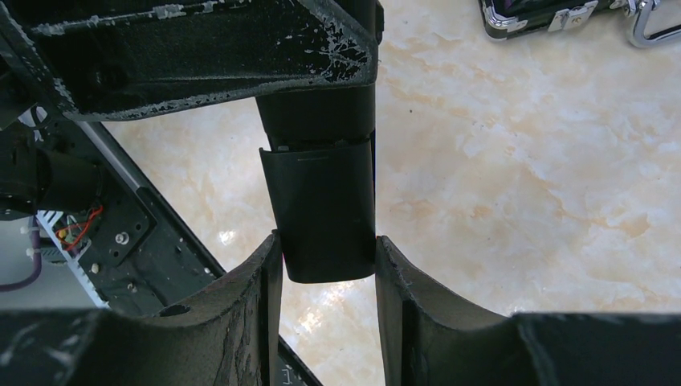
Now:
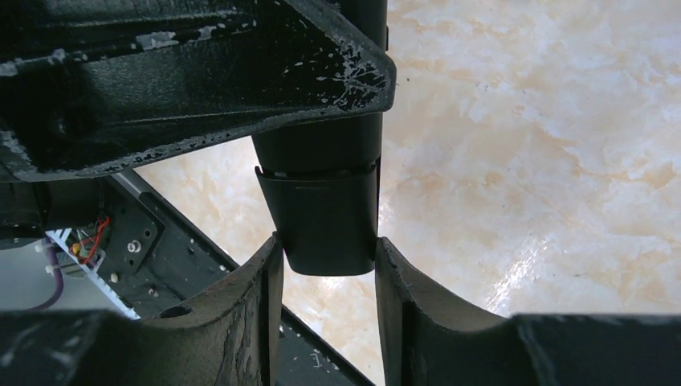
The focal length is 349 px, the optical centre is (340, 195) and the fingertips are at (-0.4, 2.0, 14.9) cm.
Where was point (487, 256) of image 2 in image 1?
[470, 286]
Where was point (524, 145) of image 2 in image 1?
[512, 183]
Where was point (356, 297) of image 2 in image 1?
[336, 314]
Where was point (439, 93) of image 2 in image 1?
[438, 127]
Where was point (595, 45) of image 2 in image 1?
[581, 101]
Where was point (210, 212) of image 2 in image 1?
[204, 214]
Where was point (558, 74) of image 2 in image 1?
[548, 122]
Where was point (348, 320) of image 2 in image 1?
[325, 337]
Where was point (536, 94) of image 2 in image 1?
[526, 138]
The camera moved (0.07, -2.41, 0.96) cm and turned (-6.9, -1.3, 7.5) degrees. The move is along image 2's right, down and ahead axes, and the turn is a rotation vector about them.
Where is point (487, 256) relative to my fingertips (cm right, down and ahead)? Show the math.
Same point in image 1: (470, 286)
Lens distortion: small
Corrected for the turn = (470, 286) rotated by (6.9, 1.3, -7.5) degrees = (484, 225)
Disparity in y = 225 - 256 = -31 px
Pixels from centre = 225 - 195 = 30 px
Depth = (focal length * move down - pixels from centre * move ahead) / disparity = (349 * (-2.41) - 30 * 0.96) / (-31) = (-841.09 - 28.8) / (-31) = -869.89 / (-31) = 28.1 cm
Right of the camera = (x - centre x) * depth / focal length = (487 - 340) * 28.1 / 349 = 11.8 cm
Down from the camera = (y - centre y) * depth / focal length = (256 - 195) * 28.1 / 349 = 4.9 cm
From the fingertips = (right, down, depth) - fingertips = (11.8, 4.9, 28.1) - (-0.4, 2.0, 14.9) = (12.2, 2.9, 13.2) cm
Would the fingertips close on that exact spot? no
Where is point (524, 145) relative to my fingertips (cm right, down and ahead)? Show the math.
Same point in image 1: (512, 183)
Lens distortion: small
Corrected for the turn = (512, 183) rotated by (6.9, 1.3, -7.5) degrees = (519, 117)
Disparity in y = 117 - 145 = -28 px
Pixels from centre = 117 - 195 = -78 px
Depth = (focal length * move down - pixels from centre * move ahead) / disparity = (349 * (-2.41) - (-78) * 0.96) / (-28) = (-841.09 - (-74.88)) / (-28) = -766.21 / (-28) = 27.4 cm
Right of the camera = (x - centre x) * depth / focal length = (524 - 340) * 27.4 / 349 = 14.4 cm
Down from the camera = (y - centre y) * depth / focal length = (145 - 195) * 27.4 / 349 = -3.9 cm
From the fingertips = (right, down, depth) - fingertips = (14.4, -3.9, 27.4) - (-0.4, 2.0, 14.9) = (14.8, -5.9, 12.5) cm
Would the fingertips close on that exact spot? no
